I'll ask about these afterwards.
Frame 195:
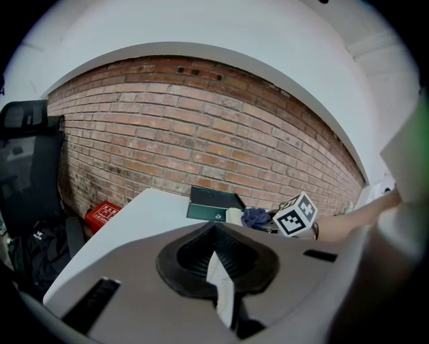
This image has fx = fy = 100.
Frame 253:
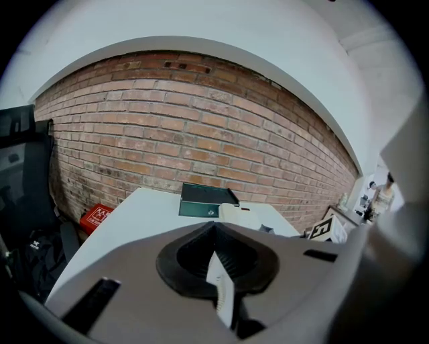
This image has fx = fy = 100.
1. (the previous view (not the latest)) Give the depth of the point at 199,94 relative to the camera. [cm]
40.4cm
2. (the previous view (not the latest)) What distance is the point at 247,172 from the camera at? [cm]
51.5cm
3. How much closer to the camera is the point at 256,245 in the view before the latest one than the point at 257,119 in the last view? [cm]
39.3cm
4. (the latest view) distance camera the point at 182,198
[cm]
36.7cm
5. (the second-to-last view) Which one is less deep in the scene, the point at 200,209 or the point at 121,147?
The point at 200,209
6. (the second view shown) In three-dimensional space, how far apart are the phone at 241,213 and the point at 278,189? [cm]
40.0cm
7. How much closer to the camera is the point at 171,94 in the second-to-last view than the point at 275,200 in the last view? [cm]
22.5cm
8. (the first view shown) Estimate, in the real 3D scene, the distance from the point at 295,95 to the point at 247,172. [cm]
49.1cm
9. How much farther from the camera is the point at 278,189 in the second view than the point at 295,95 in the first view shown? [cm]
23.0cm
